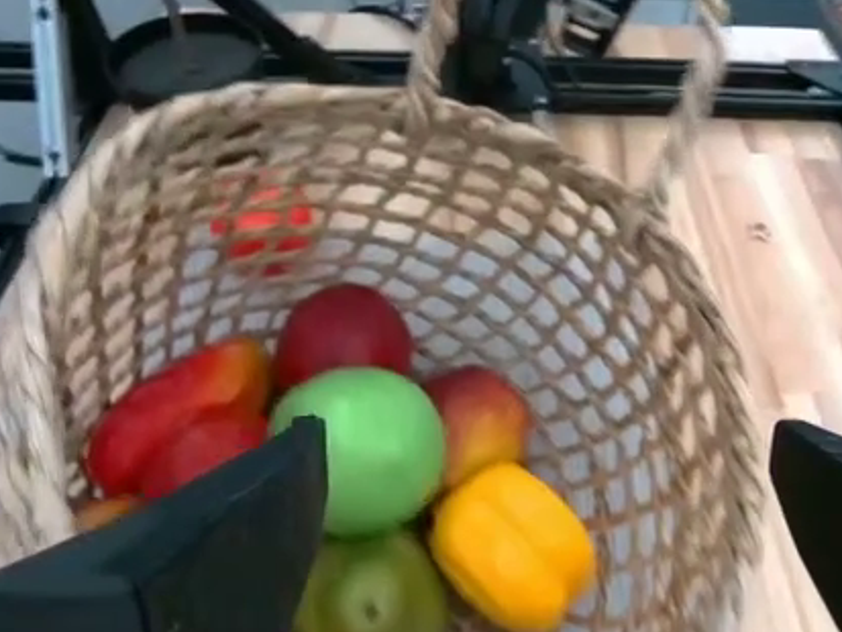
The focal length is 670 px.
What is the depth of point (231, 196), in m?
0.34
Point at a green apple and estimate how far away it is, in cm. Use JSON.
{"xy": [370, 445], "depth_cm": 28.9}
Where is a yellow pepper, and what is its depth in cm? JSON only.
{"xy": [508, 547], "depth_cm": 30.7}
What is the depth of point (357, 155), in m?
0.34
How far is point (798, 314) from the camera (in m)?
0.51
